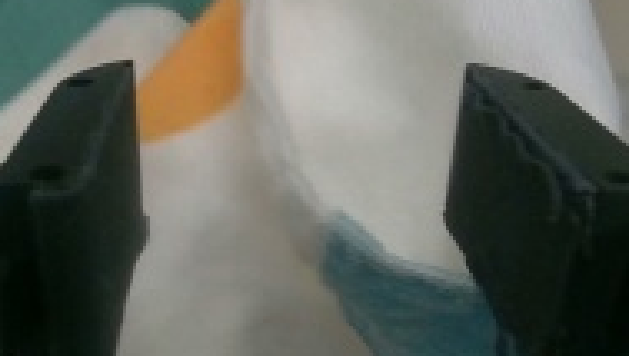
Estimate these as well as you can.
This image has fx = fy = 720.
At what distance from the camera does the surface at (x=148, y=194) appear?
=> From where the picture was taken, the surface at (x=148, y=194) is about 12.6 cm away.
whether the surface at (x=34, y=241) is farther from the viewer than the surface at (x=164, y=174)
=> no
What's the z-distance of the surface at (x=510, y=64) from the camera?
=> Relative to the camera, the surface at (x=510, y=64) sits at a depth of 11.7 cm.
